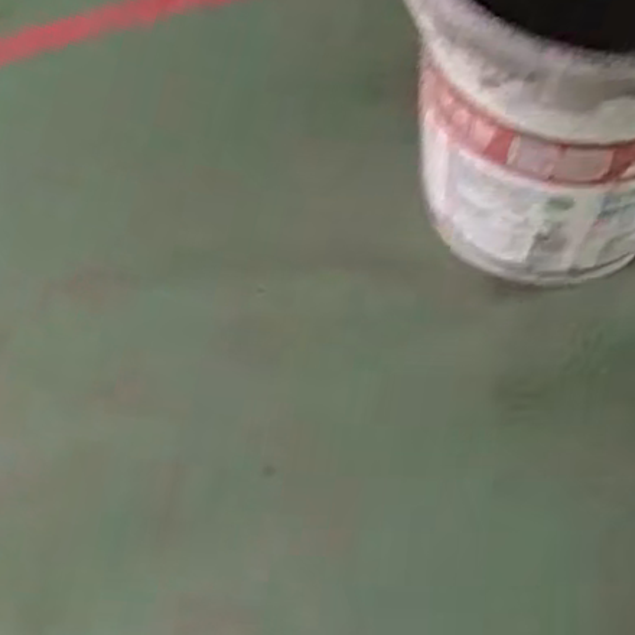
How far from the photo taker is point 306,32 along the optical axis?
1.226 meters

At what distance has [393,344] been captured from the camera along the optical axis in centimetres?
102.8

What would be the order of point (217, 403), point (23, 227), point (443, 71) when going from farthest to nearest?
1. point (23, 227)
2. point (217, 403)
3. point (443, 71)

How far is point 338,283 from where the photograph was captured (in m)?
1.109

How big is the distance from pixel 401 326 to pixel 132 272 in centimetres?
32.3

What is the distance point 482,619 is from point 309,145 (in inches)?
22.77

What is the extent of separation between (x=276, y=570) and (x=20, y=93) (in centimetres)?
71.1

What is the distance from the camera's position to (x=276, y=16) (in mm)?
1217

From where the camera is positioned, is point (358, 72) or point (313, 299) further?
point (358, 72)

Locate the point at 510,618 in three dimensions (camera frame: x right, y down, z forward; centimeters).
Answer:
(17.1, 26.6, 89.5)

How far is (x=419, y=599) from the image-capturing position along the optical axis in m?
0.893

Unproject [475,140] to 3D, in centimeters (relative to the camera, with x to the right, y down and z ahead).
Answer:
(14.3, -16.0, 90.6)

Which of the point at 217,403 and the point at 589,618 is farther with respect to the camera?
the point at 217,403

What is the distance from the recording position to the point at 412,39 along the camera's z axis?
118.8cm

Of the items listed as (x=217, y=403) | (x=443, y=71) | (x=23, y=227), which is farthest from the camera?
(x=23, y=227)

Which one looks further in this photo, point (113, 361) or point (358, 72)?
point (358, 72)

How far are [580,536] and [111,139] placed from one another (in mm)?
720

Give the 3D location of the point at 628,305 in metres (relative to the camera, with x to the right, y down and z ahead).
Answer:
(0.328, -0.013, 1.052)

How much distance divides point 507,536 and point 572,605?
0.087m

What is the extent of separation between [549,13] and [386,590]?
59.0 centimetres

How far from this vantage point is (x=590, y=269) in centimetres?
104.0

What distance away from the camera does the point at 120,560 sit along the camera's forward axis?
0.916 m

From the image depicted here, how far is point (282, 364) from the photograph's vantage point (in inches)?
40.87
